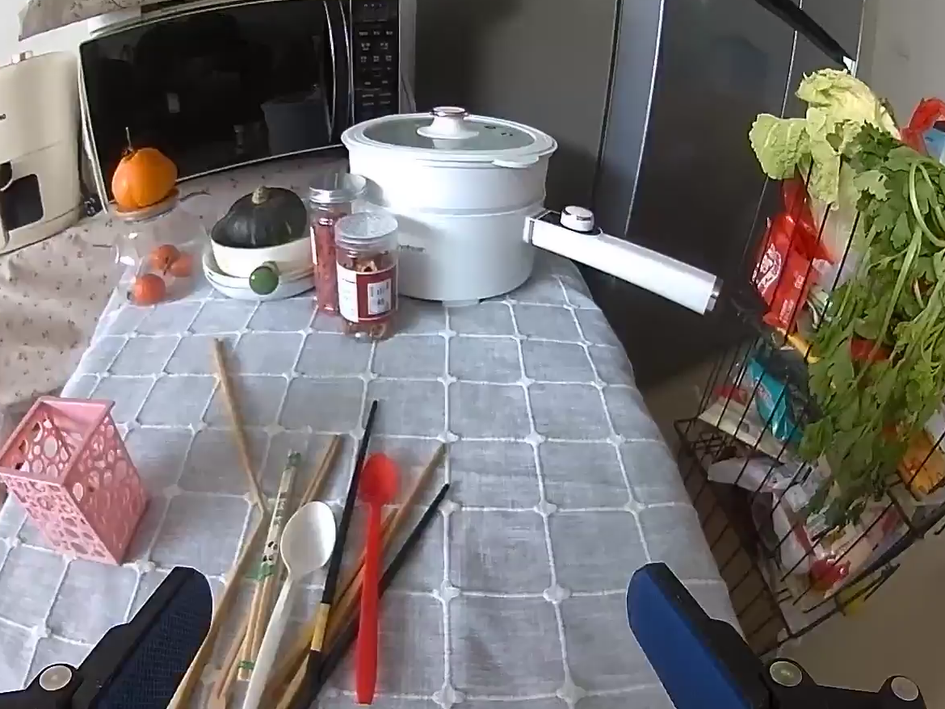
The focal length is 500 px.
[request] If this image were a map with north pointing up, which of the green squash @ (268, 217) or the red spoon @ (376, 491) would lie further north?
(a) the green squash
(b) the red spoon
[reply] (a)
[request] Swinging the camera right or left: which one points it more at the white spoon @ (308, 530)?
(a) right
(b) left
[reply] (b)
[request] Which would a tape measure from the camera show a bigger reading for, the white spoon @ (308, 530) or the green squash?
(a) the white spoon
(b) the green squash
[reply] (b)
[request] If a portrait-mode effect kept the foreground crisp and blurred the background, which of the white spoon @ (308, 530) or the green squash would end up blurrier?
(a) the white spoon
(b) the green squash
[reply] (b)
